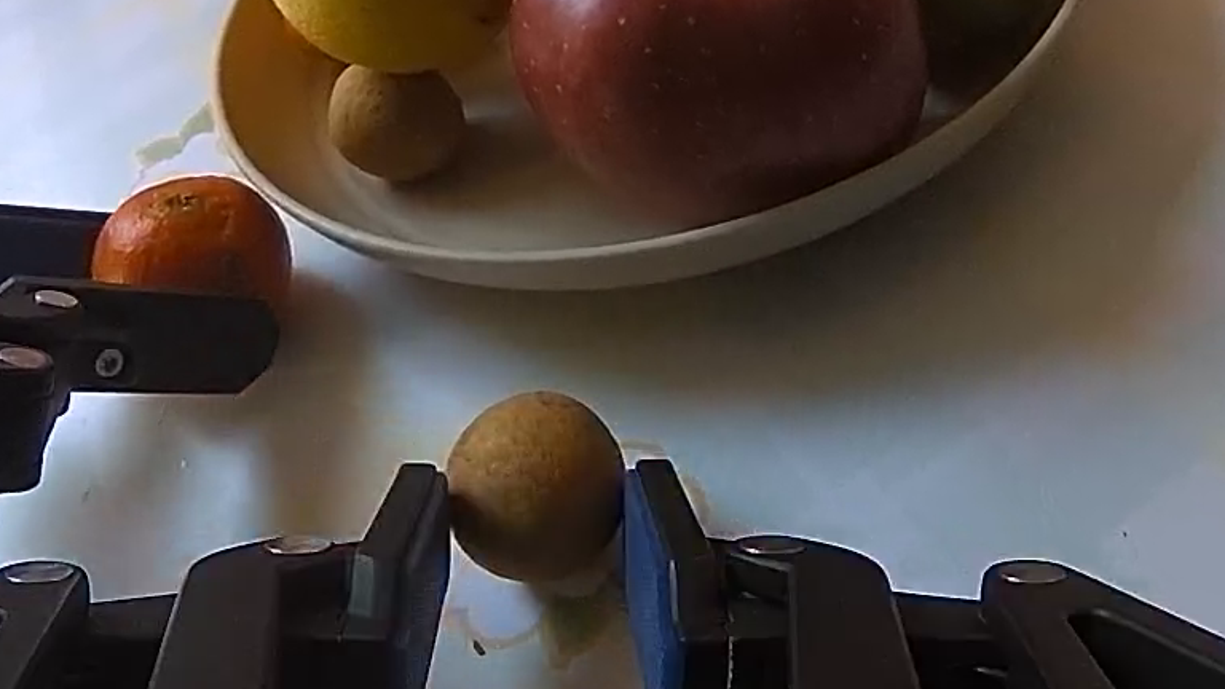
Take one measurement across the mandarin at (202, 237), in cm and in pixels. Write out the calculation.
Actual size: about 3.7 cm
Edges: (106, 220), (290, 253)
Size in the image = sqrt((290 - 106)^2 + (253 - 220)^2) = 187 px
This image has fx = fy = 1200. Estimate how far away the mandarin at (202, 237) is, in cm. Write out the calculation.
Depth = focal length * actual size / size in the image = 1200 * 3.7 / 187 = 23.7 cm
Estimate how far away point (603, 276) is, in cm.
19.0
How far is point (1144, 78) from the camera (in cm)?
21.4
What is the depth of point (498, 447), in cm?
13.7
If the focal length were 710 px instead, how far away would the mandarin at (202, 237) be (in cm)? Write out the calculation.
Depth = focal length * actual size / size in the image = 710 * 3.7 / 187 = 14.0 cm
